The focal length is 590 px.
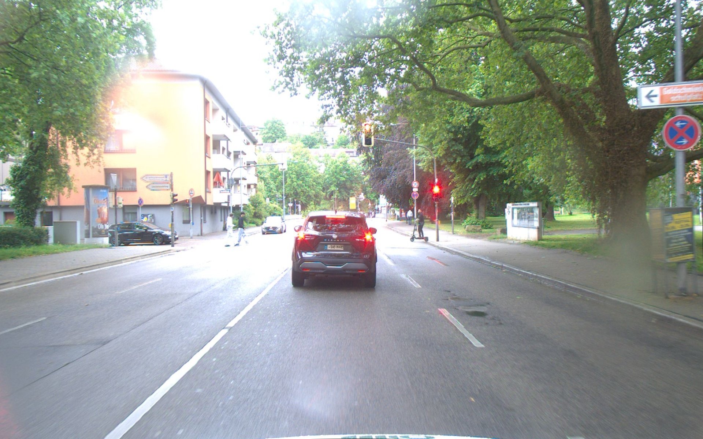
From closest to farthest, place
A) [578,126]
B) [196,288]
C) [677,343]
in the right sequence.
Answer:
1. [677,343]
2. [196,288]
3. [578,126]

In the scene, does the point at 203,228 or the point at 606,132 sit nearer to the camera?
the point at 606,132

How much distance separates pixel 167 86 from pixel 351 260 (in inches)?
1461

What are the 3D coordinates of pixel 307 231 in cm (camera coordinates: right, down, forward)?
(-101, 29, 1204)

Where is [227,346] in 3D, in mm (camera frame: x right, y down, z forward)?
(-1531, 1466, 6968)

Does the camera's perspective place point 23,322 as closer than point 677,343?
No

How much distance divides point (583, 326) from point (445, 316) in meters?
2.01

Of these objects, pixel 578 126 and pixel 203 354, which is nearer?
pixel 203 354

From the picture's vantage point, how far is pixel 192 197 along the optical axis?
142 feet

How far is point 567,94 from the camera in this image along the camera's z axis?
21.7 meters

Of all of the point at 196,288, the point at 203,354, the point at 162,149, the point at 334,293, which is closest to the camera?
the point at 203,354

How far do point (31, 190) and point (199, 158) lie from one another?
17.8 m

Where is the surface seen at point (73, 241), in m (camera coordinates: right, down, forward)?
(-14.17, 1.23, 29.56)

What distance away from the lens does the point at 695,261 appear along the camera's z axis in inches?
570

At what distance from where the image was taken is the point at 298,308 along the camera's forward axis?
9.78m

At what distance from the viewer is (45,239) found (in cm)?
2884

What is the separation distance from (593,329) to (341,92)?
53.4 feet

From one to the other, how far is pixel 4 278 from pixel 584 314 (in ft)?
45.0

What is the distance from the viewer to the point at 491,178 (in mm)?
45440

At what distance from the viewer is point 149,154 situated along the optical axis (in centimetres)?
4457

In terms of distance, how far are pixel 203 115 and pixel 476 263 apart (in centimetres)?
3172

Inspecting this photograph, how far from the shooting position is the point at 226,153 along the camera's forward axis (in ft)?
192

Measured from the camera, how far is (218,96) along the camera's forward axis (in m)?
52.7
